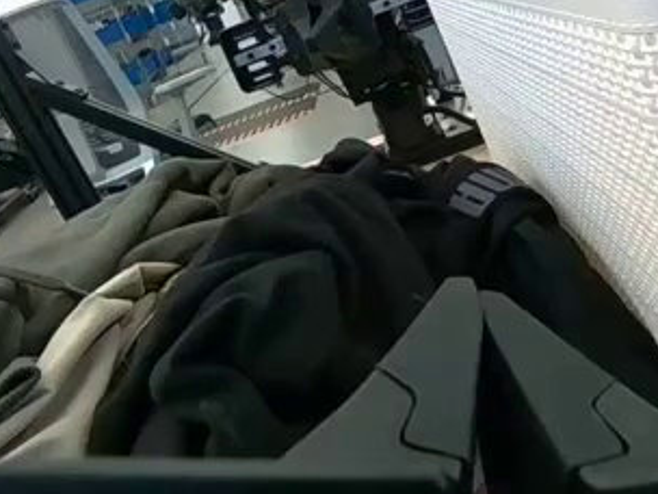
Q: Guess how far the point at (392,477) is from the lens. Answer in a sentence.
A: The range from the camera to the point at (392,477) is 3.5 cm.
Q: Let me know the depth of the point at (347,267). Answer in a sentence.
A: The point at (347,267) has a depth from the camera of 24.6 cm.
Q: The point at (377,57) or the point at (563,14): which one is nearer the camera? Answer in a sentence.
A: Depth-wise, of the point at (377,57) and the point at (563,14), the nearer is the point at (563,14).
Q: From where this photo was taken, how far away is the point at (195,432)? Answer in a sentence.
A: The scene depth at the point at (195,432) is 23.7 cm.
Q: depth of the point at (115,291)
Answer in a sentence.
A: The estimated depth of the point at (115,291) from the camera is 34.2 cm.
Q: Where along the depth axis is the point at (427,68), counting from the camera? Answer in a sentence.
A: The point at (427,68) has a depth from the camera of 70.5 cm.
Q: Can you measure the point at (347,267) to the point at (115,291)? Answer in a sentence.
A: From the point at (347,267) to the point at (115,291) it is 14.4 cm.
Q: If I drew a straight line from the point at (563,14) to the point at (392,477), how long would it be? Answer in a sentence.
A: A straight line from the point at (563,14) to the point at (392,477) would be 19.5 cm long.
